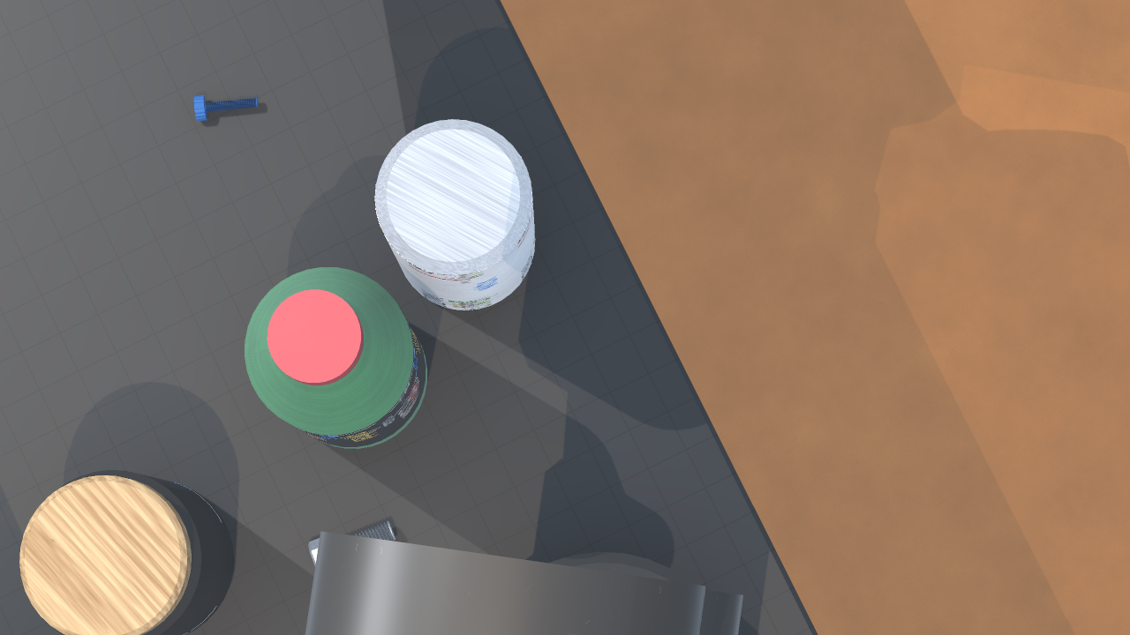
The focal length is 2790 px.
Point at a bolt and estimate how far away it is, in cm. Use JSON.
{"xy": [220, 106], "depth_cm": 106.8}
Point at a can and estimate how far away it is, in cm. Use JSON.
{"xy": [457, 212], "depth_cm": 93.6}
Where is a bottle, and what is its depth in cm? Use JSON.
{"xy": [335, 358], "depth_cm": 89.0}
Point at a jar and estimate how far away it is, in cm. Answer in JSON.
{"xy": [125, 556], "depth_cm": 93.6}
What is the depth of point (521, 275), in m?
1.043
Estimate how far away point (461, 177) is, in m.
0.937
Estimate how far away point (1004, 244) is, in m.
1.788
